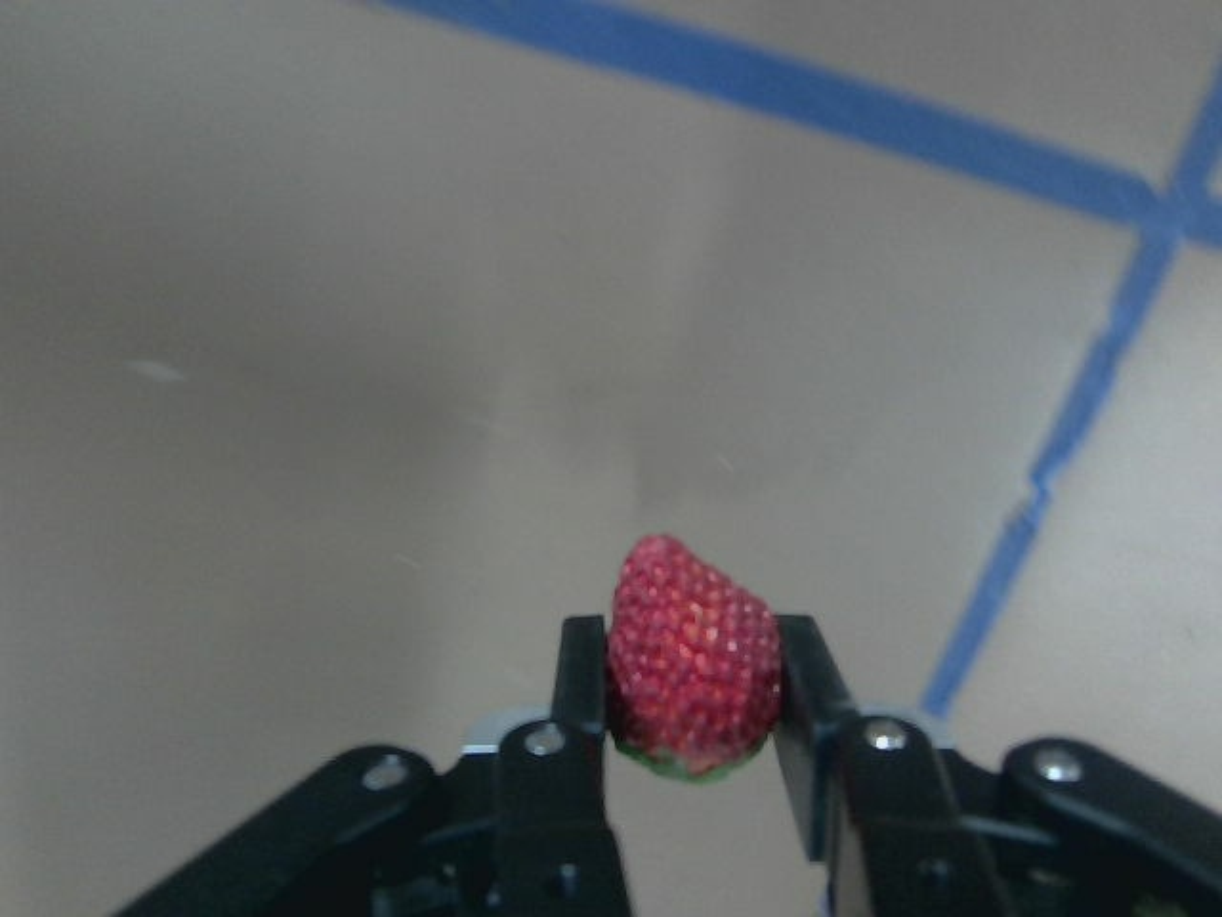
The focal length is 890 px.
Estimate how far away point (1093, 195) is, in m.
0.167
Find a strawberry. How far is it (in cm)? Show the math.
Location: (694, 640)
Endpoints: (694, 554), (694, 778)
Size in the image = 778 − 554 = 224 px
Actual size ≈ 3.5 cm
Depth = focal length × actual size / size in the image = 890 × 3.5 / 224 = 13.9 cm
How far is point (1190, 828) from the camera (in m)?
0.094
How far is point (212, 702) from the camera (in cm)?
18.2
